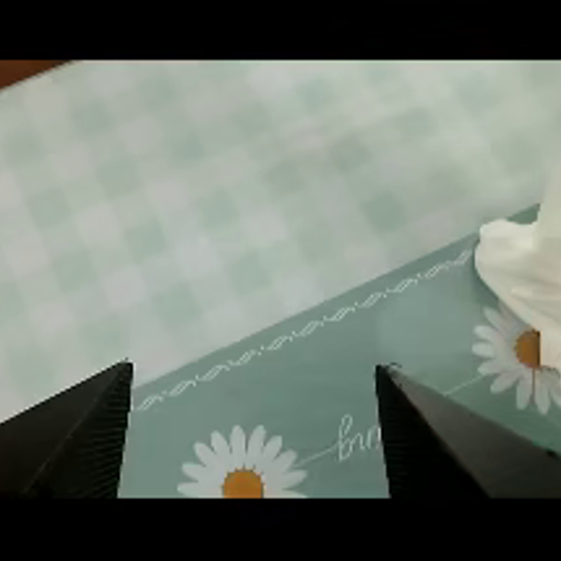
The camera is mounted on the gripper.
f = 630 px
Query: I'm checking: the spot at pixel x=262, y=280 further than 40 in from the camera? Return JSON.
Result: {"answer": false}
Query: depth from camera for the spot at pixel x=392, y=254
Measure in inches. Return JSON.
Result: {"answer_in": 25.3}
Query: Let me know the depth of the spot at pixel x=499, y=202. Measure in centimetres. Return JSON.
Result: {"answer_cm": 66.3}
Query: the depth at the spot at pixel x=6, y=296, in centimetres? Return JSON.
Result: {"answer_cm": 62.0}
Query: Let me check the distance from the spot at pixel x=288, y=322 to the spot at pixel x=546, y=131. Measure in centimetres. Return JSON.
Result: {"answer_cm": 35.2}
